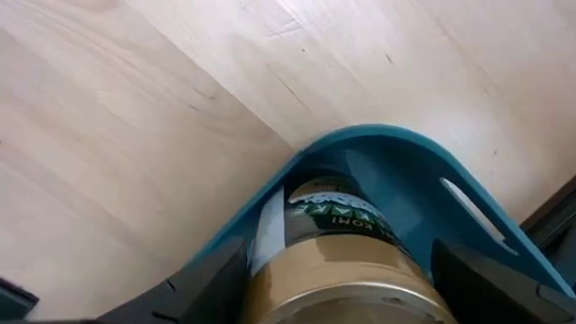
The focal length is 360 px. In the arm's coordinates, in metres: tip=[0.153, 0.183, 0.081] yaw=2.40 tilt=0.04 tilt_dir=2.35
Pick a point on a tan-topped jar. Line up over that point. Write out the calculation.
Tan-topped jar: pixel (345, 310)
Where the gripper would land: (344, 250)
Gap right in the image ≈ -0.005 m
Gap up in the image ≈ 0.007 m (measured in the arm's xy plane; from this camera angle, the point appears below the landing spot)
Image right, in the arm's axes = (cos(yaw), sin(yaw)) = (cos(2.40), sin(2.40)) = (-0.737, 0.675)
Image up, in the arm's axes = (-sin(yaw), cos(yaw)) = (-0.675, -0.737)
Move = gap right × image right + gap up × image up = -0.005 × (-0.737, 0.675) + 0.007 × (-0.675, -0.737) = (-0.001, -0.009) m
New position = tip + move = (0.153, 0.183) + (-0.001, -0.009) = (0.152, 0.174) m
Distance to move = √((-0.001)² + (-0.009)²) = 0.009 m
Lined up to begin with (within 0.02 m)? 0.009 < 0.02, so yes
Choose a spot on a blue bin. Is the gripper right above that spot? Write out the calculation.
Blue bin: pixel (395, 172)
Where the gripper would land: (344, 250)
Gap right in the image ≈ 0.039 m
Gap up in the image ≈ -0.003 m
Image right, in the arm's axes = (cos(yaw), sin(yaw)) = (cos(2.40), sin(2.40)) = (-0.737, 0.675)
Image up, in the arm's axes = (-sin(yaw), cos(yaw)) = (-0.675, -0.737)
Move = gap right × image right + gap up × image up = 0.039 × (-0.737, 0.675) + (-0.003) × (-0.675, -0.737) = (-0.027, 0.029) m
New position = tip + move = (0.153, 0.183) + (-0.027, 0.029) = (0.126, 0.212) m
Distance to move = √((-0.027)² + 0.029²) = 0.040 m
Lined up (within 0.02 m)? 0.040 ≥ 0.02, so no
